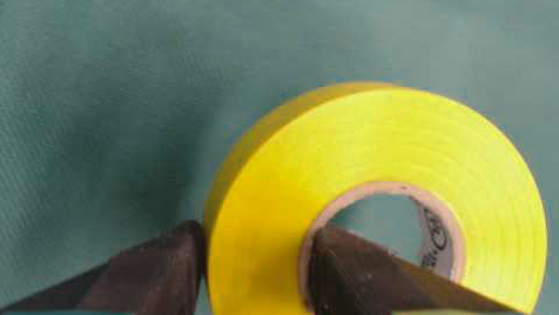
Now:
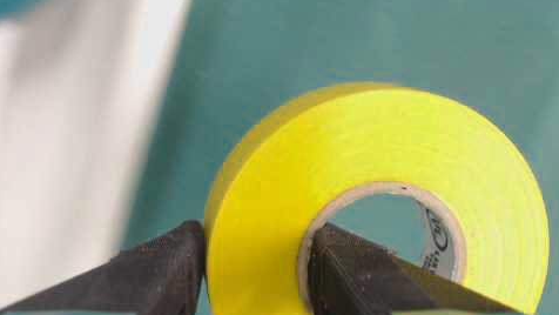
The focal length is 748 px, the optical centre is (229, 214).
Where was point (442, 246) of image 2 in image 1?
moved
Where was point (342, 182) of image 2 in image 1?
moved
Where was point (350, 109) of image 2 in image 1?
moved
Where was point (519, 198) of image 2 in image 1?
moved
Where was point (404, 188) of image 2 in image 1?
moved
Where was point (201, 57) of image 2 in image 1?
out of view
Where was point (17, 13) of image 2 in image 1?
out of view
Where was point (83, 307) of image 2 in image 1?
on the gripper
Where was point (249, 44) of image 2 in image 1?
out of view
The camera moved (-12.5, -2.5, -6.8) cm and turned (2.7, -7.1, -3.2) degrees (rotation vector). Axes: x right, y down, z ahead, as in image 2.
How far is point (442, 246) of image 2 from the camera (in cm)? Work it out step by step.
Same point in image 1: it moved, so can't triangulate
Depth ≈ 14.9 cm
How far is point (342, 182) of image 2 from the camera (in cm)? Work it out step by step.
Same point in image 1: it moved, so can't triangulate
Depth ≈ 14.0 cm
